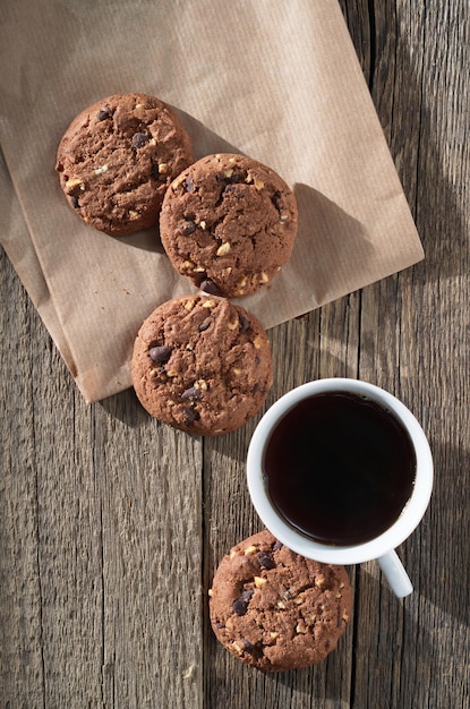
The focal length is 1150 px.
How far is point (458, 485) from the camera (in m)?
0.577
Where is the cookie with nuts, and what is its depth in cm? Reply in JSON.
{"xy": [121, 161], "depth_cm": 54.2}
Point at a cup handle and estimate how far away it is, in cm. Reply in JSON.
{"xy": [395, 574], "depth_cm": 53.2}
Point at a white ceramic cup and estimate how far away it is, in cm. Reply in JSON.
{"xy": [353, 551], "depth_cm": 52.1}
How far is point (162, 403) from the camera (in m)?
0.543
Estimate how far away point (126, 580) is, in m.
0.576
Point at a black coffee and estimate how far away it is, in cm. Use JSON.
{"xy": [340, 468], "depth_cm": 54.0}
